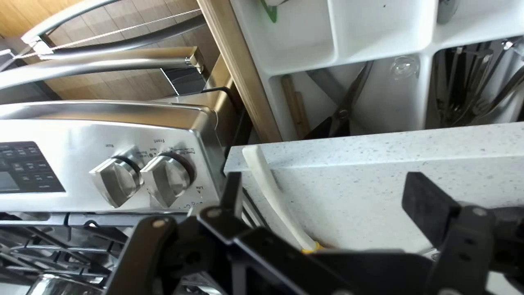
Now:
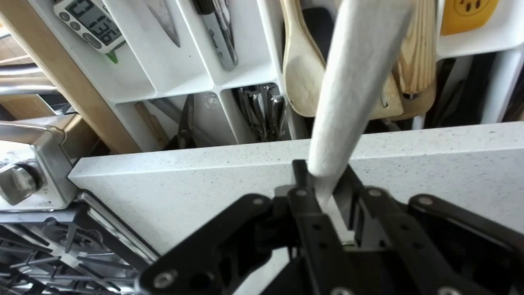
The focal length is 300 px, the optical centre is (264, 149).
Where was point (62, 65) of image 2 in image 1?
[228, 22]
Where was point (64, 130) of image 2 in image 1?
[215, 111]
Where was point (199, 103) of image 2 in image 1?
[374, 73]
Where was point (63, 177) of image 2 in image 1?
[218, 171]
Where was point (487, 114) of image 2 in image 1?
out of view
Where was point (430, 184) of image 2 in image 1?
out of view
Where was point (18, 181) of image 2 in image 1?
[171, 176]
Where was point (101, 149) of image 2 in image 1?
[242, 136]
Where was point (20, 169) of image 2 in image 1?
[172, 161]
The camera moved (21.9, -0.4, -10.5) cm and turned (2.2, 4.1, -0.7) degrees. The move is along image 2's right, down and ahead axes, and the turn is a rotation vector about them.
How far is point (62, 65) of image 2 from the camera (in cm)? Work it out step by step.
Match in image 1: (228, 22)
Lens distortion: small
Corrected for the turn = (228, 22) rotated by (-2.2, -4.1, 0.7) degrees = (208, 34)
Disparity in x = 208 - 62 = 146 px
Pixels from centre = 208 - 264 = -56 px
Depth = (focal length * move right - pixels from centre * move ahead) / disparity = (300 * 21.9 - (-56) * (-10.5)) / 146 = (6570 - 588) / 146 = 5982 / 146 = 41.0 cm
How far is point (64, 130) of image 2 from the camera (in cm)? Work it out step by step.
Match in image 1: (215, 111)
Lens distortion: small
Corrected for the turn = (215, 111) rotated by (-2.2, -4.1, 0.7) degrees = (193, 121)
Disparity in x = 193 - 64 = 129 px
Pixels from centre = 193 - 264 = -71 px
Depth = (focal length * move right - pixels from centre * move ahead) / disparity = (300 * 21.9 - (-71) * (-10.5)) / 129 = (6570 - 745.5) / 129 = 5824.5 / 129 = 45.2 cm
